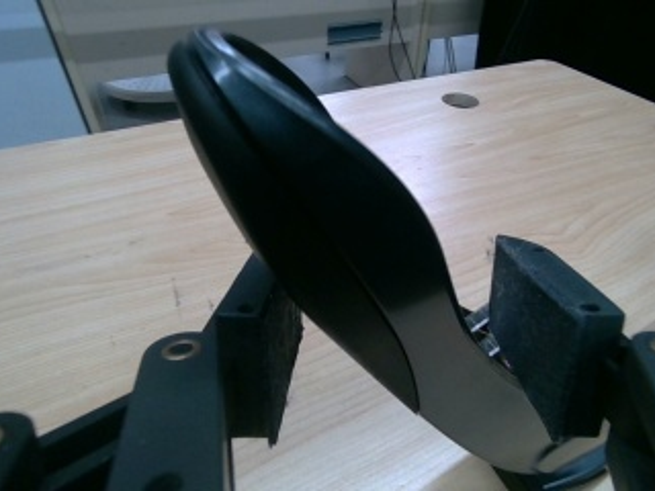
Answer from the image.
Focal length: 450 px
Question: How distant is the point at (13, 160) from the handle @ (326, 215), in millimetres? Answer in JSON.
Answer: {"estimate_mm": 504}

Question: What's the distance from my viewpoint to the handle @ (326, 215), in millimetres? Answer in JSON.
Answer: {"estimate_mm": 62}

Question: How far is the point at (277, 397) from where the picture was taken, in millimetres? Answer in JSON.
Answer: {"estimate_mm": 81}

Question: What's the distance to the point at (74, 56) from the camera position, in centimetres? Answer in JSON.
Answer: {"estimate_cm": 125.8}

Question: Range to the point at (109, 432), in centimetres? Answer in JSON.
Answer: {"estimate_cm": 6.6}

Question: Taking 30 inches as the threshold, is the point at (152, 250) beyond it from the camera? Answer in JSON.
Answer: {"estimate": false}

